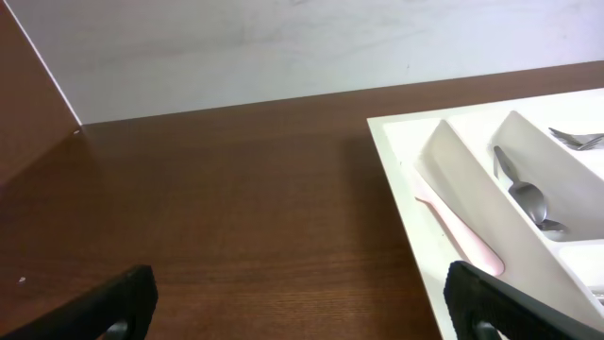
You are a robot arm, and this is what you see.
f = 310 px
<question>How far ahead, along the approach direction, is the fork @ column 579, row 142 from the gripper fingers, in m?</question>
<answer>About 0.273 meters.</answer>
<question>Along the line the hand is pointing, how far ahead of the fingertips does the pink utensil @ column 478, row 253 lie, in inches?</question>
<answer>About 5.5 inches.</answer>
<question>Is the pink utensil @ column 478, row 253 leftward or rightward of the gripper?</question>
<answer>Right.</answer>
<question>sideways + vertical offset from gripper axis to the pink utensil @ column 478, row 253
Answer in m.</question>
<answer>Right: 0.157 meters and down: 0.113 meters.</answer>
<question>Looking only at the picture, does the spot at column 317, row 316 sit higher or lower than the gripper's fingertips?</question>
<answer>Lower.</answer>
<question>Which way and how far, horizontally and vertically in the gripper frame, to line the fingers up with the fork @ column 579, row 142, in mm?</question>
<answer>Right: 334 millimeters and down: 58 millimeters.</answer>
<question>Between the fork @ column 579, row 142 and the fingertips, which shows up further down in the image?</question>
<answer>The fingertips.</answer>
